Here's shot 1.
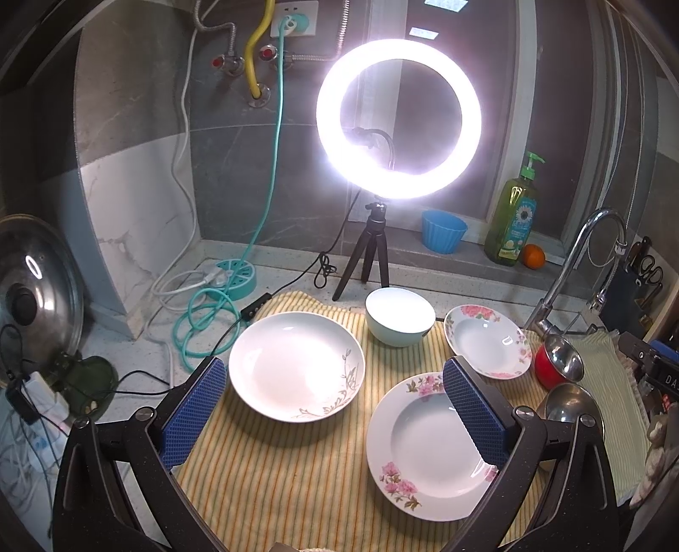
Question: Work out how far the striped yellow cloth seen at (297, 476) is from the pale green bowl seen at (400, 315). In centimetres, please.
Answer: ~24.9 cm

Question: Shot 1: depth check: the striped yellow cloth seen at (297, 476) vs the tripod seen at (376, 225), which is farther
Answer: the tripod

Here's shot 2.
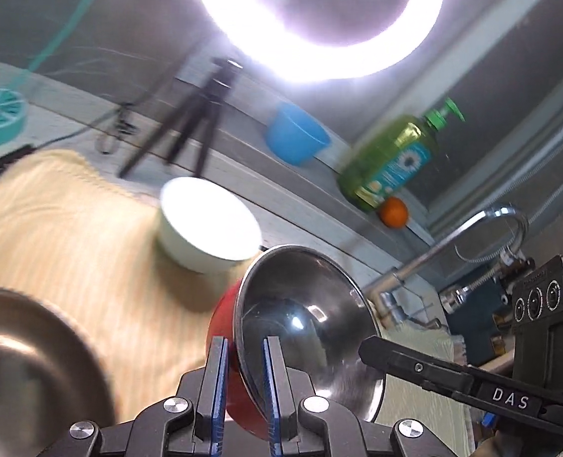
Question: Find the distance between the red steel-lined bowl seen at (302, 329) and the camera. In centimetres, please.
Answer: ~18.7 cm

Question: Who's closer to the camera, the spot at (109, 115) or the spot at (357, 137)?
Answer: the spot at (109, 115)

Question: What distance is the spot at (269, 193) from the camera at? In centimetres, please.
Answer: ~50.1 cm

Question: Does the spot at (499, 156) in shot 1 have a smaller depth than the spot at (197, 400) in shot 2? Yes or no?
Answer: no

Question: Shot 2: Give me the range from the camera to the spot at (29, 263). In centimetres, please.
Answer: ~18.6 cm

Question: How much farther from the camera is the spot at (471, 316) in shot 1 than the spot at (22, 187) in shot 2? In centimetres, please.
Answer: 20.7 cm

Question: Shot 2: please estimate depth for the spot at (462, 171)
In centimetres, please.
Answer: ~70.3 cm

